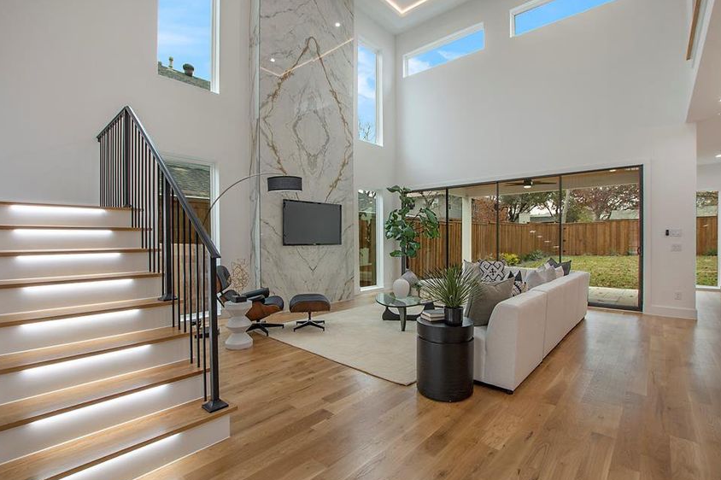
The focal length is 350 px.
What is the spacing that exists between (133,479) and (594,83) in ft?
25.9

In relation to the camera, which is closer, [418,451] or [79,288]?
[418,451]

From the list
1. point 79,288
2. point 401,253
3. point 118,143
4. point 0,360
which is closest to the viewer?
point 0,360

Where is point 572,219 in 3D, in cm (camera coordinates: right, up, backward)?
(389, 38, -634)

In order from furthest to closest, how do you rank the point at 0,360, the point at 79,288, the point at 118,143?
the point at 118,143 > the point at 79,288 > the point at 0,360

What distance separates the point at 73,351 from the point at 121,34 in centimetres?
433

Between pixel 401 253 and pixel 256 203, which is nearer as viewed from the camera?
pixel 256 203

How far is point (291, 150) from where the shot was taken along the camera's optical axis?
20.6 ft

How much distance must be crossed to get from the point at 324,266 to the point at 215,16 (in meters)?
4.53

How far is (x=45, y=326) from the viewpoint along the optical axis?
222cm

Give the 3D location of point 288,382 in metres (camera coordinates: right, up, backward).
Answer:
(-0.64, -1.26, -3.10)

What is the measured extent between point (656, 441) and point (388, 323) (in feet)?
10.7

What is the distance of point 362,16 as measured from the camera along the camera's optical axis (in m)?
8.09

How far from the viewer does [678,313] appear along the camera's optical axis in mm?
5313

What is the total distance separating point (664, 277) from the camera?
5.46 m

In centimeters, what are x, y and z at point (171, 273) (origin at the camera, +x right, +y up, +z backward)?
(-145, -26, -271)

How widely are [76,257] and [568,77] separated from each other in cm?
767

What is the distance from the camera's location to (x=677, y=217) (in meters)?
5.35

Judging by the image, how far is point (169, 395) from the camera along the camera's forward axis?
2199 mm

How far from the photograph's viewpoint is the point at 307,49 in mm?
6565

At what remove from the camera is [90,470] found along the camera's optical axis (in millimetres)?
1722

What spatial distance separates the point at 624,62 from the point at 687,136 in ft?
5.15
